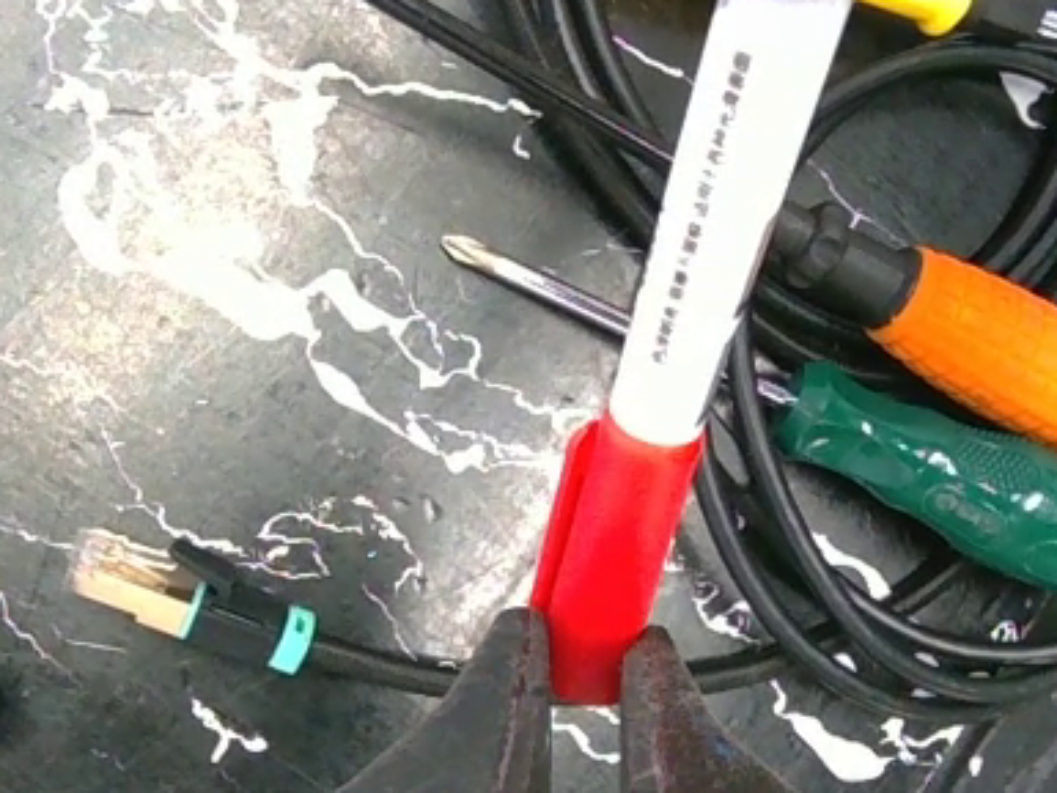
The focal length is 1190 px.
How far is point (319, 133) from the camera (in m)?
0.225
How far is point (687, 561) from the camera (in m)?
0.249
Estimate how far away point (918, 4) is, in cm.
23.8
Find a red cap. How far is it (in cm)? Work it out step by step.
Position in the image: (621, 492)
Opposite edges: (545, 547), (661, 581)
Apparent size = sqrt((661 - 545)^2 + (581 - 547)^2) = 121 px
Actual size: about 1.4 cm
Depth = focal length * actual size / apparent size = 1190 * 1.4 / 121 = 13.8 cm
